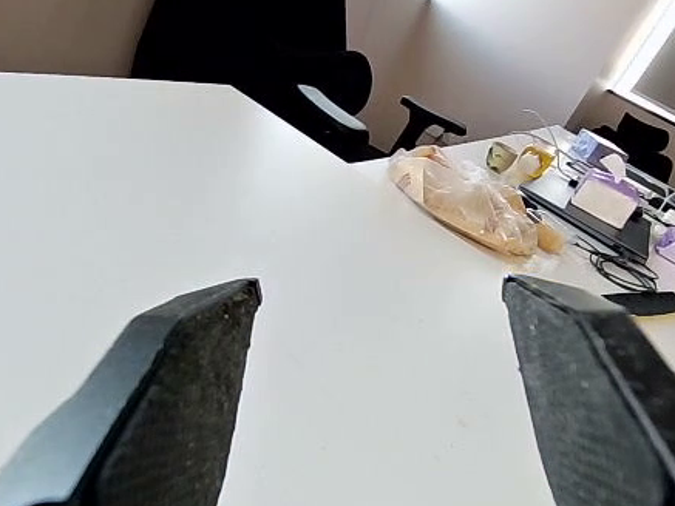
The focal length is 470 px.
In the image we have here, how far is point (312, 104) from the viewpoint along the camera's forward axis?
3.279 ft

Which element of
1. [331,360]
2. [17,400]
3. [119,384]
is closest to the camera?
[119,384]

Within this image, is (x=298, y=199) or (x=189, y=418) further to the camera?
(x=298, y=199)

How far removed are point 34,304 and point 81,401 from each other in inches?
8.72

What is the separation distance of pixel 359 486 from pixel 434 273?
0.239 metres

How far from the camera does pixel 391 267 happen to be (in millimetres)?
408

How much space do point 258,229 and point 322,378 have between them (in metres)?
0.150

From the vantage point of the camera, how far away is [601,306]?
71 mm

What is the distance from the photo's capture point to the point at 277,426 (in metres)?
0.238

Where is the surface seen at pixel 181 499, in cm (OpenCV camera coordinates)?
(-2.2, 3.5, 6.8)

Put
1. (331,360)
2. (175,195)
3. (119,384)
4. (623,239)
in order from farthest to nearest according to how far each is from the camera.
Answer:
(623,239), (175,195), (331,360), (119,384)

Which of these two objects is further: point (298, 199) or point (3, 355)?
point (298, 199)

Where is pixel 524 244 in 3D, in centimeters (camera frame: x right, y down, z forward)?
(22.3, -1.0, 54.5)

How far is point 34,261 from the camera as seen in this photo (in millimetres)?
269

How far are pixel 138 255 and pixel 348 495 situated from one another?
0.190m

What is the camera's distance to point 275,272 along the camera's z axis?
13.44 inches

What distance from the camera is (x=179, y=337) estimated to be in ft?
0.230

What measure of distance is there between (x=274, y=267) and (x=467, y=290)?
19.0 cm

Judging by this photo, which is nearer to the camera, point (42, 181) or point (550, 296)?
point (550, 296)

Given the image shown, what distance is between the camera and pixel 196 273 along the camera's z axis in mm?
308

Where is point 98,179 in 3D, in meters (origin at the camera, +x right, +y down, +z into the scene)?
(-0.172, -0.053, 0.353)

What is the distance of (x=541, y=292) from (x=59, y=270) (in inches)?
10.51

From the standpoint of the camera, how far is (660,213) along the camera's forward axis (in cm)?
110.8
